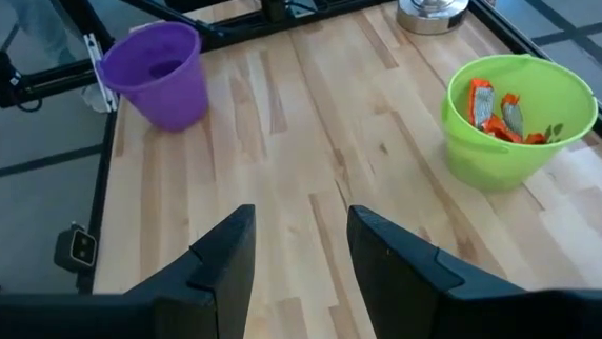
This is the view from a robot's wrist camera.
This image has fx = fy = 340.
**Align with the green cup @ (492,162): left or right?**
Right

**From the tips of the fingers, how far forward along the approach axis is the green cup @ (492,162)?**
10.6 in

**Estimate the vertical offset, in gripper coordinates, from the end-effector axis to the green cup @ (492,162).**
Down: 2.9 in

